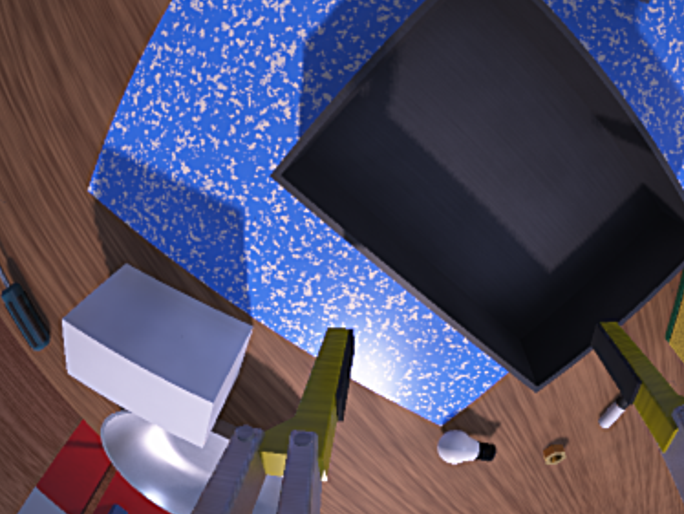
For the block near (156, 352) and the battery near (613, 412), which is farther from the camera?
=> the battery
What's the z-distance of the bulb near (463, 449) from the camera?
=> 23.8 cm
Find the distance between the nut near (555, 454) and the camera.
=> 25.1 cm
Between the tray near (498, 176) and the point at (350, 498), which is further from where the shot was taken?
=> the point at (350, 498)
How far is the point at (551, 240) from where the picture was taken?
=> 18.4 cm
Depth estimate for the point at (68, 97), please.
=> 19.1 cm
